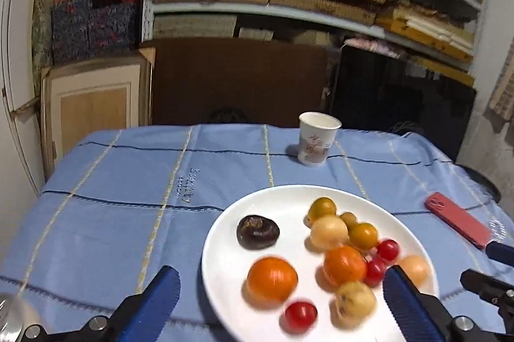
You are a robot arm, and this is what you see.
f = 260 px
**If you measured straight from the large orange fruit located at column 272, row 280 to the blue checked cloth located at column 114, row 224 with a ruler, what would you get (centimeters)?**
22.6

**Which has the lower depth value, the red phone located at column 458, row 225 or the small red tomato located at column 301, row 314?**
small red tomato

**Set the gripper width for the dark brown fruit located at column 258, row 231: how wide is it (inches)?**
1.9

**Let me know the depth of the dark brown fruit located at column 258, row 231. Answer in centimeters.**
28.9

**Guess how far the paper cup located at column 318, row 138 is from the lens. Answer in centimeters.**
43.9

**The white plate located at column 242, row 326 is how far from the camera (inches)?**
8.1

